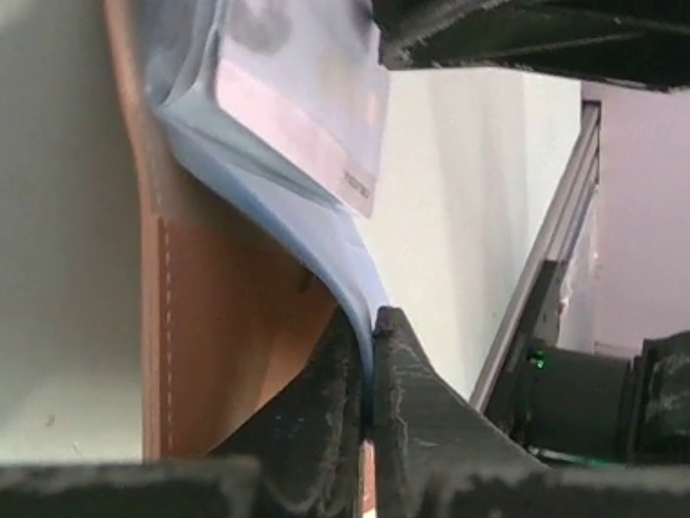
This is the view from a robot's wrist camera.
The surface at column 203, row 410 appears at a camera distance of 136 millimeters.
A string stretched from the surface at column 82, row 341 to the surface at column 460, row 221 would measure 234 millimeters.
The camera is separated from the surface at column 225, row 162 by 135 millimeters.
The picture puts the surface at column 415, row 218 at a depth of 303 millimeters.
The surface at column 158, row 96 and the surface at column 203, row 410 sit about 54 millimeters from each other.
